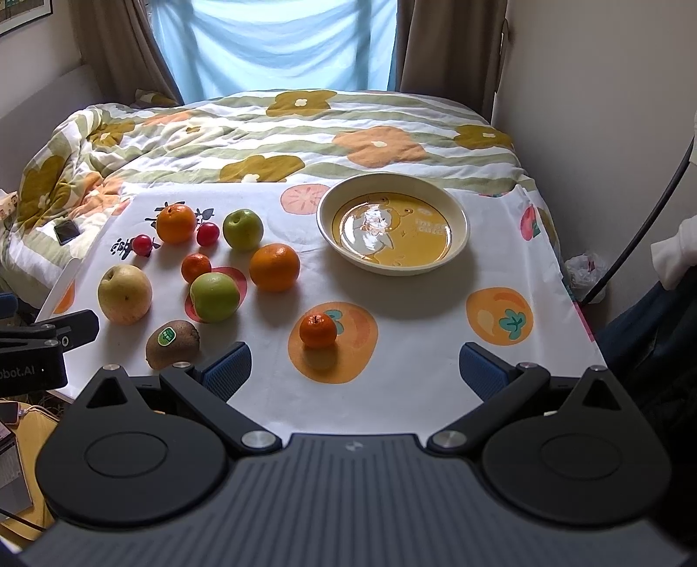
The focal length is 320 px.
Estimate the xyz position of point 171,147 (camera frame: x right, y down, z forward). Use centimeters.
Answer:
(-66.5, -44.9, 99.7)

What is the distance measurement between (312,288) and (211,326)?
0.410 ft

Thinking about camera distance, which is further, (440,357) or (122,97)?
(122,97)

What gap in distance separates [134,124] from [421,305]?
1.43 meters

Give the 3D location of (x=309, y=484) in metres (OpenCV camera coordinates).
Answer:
(-0.007, 0.036, 0.045)

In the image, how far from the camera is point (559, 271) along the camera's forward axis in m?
0.32

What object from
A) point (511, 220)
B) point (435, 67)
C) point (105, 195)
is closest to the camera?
point (511, 220)

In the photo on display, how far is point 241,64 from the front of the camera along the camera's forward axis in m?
1.40

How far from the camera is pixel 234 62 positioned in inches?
54.74

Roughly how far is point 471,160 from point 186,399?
101.9 cm

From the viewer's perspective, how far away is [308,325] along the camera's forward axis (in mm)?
312

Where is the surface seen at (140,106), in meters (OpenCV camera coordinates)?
(-1.187, -0.911, 1.357)

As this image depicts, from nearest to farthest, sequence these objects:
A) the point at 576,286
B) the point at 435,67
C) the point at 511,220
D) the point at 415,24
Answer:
the point at 511,220 < the point at 576,286 < the point at 415,24 < the point at 435,67

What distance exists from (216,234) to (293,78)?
1.45 m

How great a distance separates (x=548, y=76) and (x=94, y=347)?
4.722 feet

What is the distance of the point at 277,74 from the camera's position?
1.47 metres

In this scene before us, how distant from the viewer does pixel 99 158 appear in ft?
2.93

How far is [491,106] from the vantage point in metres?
1.35

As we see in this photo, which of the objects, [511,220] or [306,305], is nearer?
[306,305]

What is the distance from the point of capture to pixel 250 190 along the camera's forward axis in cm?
50.6

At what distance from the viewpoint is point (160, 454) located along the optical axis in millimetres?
46

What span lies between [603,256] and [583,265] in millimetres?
79

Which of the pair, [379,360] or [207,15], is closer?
[379,360]
